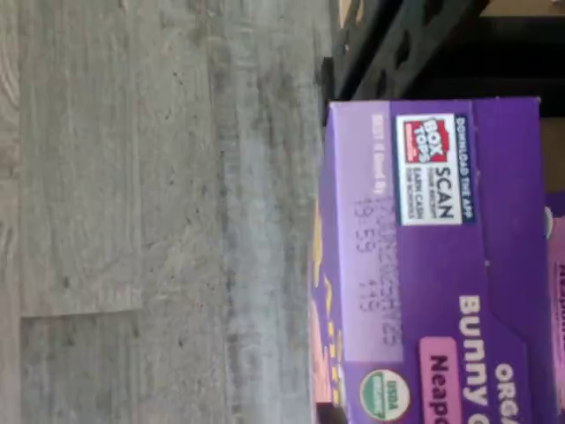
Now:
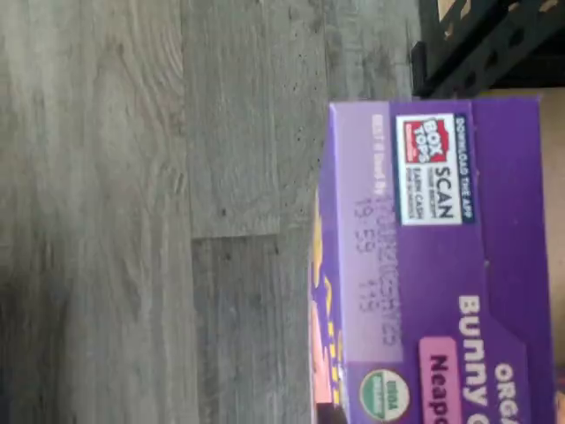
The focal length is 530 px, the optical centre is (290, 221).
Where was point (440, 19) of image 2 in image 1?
[342, 25]
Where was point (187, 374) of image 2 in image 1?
out of view
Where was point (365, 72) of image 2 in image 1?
[260, 96]
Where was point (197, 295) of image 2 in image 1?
[25, 395]
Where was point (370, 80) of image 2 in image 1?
[267, 106]
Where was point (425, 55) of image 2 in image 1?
[332, 73]
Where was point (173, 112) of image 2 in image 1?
[4, 147]
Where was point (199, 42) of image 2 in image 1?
[42, 57]
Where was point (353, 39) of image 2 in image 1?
[246, 53]
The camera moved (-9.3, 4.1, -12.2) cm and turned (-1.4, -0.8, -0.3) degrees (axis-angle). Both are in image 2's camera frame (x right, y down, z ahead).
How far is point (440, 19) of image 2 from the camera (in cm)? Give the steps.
Match in image 1: (342, 25)
Lens distortion: small
With the camera's turn undone = (342, 25) rotated by (1.4, 0.8, 0.3) degrees = (351, 10)
Disparity in x = 351 - 440 = -89 px
Pixels from centre = 351 - 290 = 61 px
Depth = (focal length · move right - pixels from centre · move ahead) / disparity = (530 · (-9.3) - 61 · (-12.2)) / (-89) = (-4929 - (-744.2)) / (-89) = -4184.8 / (-89) = 47.0 cm
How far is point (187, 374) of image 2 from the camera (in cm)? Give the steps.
Match in image 1: out of view, so can't triangulate
Depth by eye ≈ 49.1 cm
